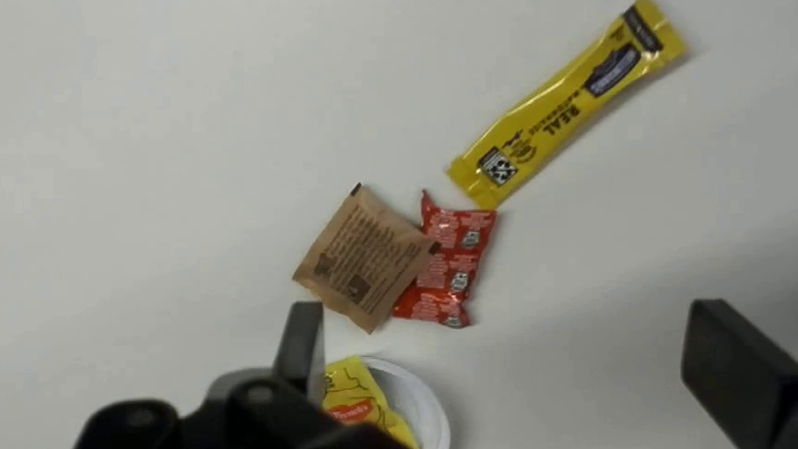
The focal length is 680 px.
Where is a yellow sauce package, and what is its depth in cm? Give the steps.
Position in the image: (640, 44)
Opposite edges: (466, 193), (666, 20)
Apparent span = √((666 - 466)² + (193 - 20)²) = 264 px
Physical span ≈ 10.7 cm
Distance = focal length × physical span / apparent span = 680 × 10.7 / 264 = 27.6 cm
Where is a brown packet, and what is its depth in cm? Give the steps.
Position in the image: (370, 250)
Opposite edges: (323, 229), (403, 290)
Apparent span = √((403 - 323)² + (290 - 229)²) = 101 px
Physical span ≈ 4.8 cm
Distance = focal length × physical span / apparent span = 680 × 4.8 / 101 = 32.3 cm
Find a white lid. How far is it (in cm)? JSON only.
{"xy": [411, 397], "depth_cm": 34.9}
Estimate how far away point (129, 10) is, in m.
0.294
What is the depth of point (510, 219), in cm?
31.4
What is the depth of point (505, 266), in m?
0.324
